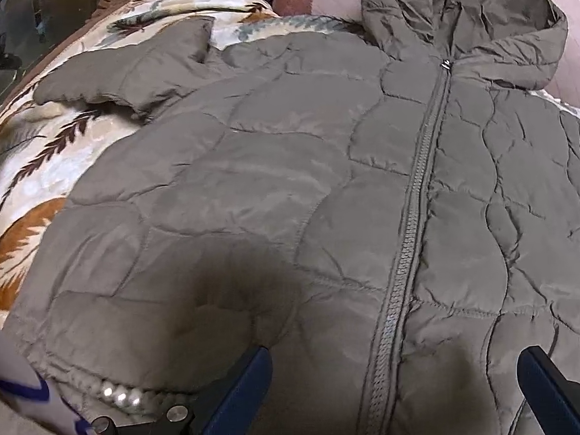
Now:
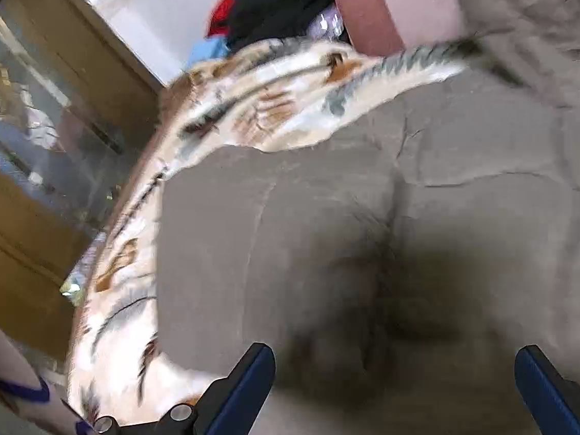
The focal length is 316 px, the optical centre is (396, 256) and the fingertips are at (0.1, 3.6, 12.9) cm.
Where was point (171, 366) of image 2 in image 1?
[36, 182]
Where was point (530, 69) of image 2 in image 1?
[385, 35]
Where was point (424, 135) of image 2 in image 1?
[299, 51]
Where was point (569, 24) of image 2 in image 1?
[429, 20]
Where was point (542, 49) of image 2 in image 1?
[400, 27]
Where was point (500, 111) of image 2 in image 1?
[354, 51]
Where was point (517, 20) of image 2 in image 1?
[392, 8]
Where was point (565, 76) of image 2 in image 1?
[406, 44]
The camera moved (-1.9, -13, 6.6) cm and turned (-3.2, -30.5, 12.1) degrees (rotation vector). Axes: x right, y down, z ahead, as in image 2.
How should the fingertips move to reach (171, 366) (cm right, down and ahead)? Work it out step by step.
Match in image 1: (36, 182)
Lens distortion: too large to triangulate
Estimated depth ≈ 23.3 cm
Right of the camera ≈ -21.6 cm
Down from the camera ≈ 10.5 cm
From the fingertips = (right, down, depth) - fingertips = (-21.6, 10.5, 23.3) - (0.1, 3.6, 12.9) = (-21.7, 6.9, 10.4) cm
Between the fingers? no
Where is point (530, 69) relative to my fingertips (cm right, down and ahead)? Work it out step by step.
Match in image 1: (385, 35)
Lens distortion: too large to triangulate
Estimated depth ≈ 19.0 cm
Right of the camera ≈ 10.1 cm
Down from the camera ≈ -14.0 cm
From the fingertips = (right, down, depth) - fingertips = (10.1, -14.0, 19.0) - (0.1, 3.6, 12.9) = (10.0, -17.6, 6.1) cm
Between the fingers? no
